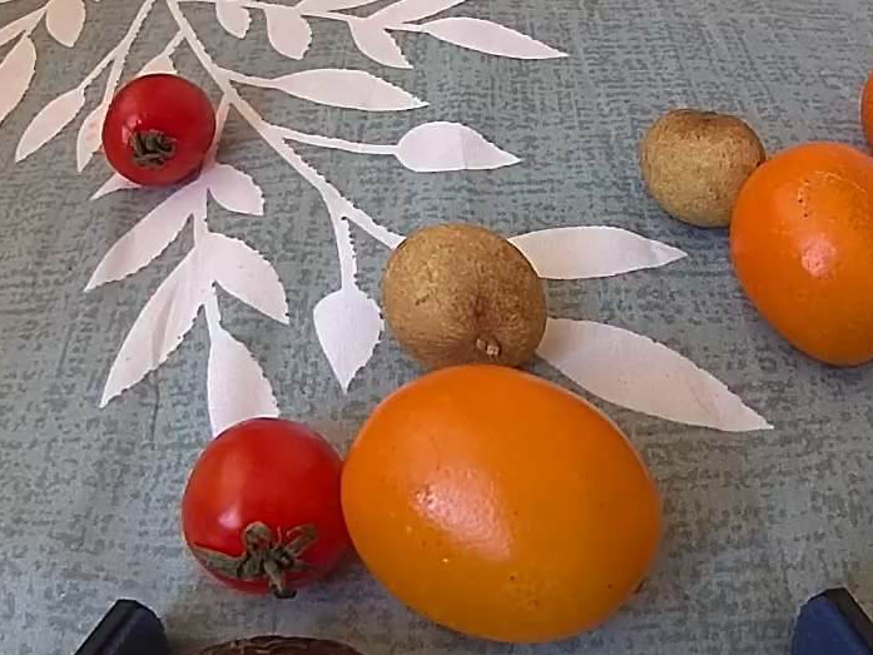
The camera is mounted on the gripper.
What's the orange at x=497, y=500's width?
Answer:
4.2 centimetres
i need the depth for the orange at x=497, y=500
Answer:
9.3 centimetres
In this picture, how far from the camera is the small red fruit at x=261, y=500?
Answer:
10.3 centimetres
